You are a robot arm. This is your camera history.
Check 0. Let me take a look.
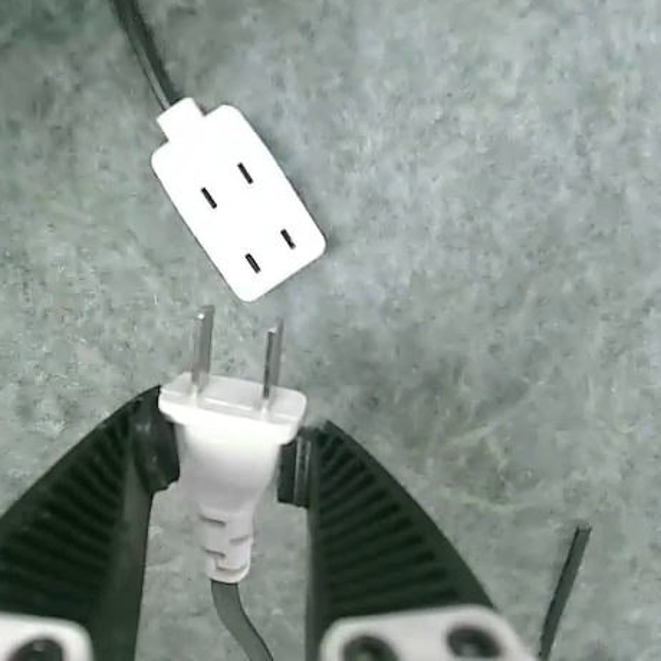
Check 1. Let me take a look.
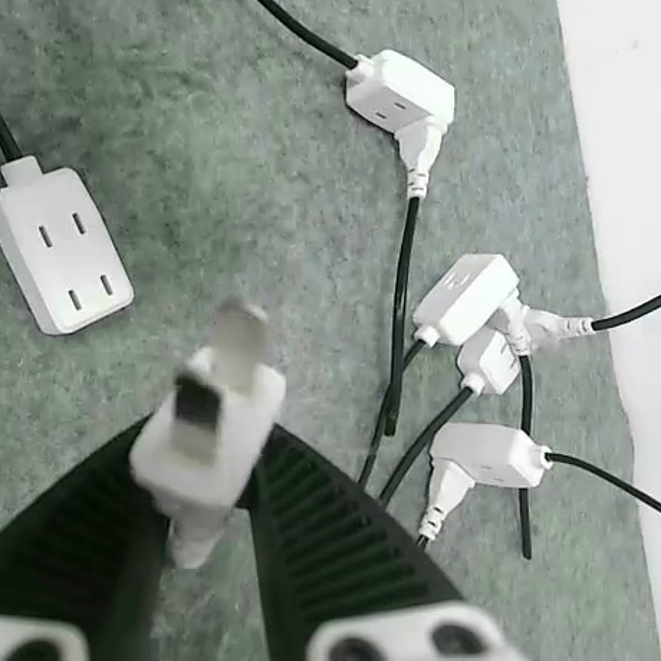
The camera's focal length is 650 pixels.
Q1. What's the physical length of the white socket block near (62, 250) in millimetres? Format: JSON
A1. {"value_mm": 58}

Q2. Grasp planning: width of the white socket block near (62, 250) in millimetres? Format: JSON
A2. {"value_mm": 33}

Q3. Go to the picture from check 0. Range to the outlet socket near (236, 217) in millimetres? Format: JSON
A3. {"value_mm": 177}

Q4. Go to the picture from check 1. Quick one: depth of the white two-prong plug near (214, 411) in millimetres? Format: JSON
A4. {"value_mm": 111}

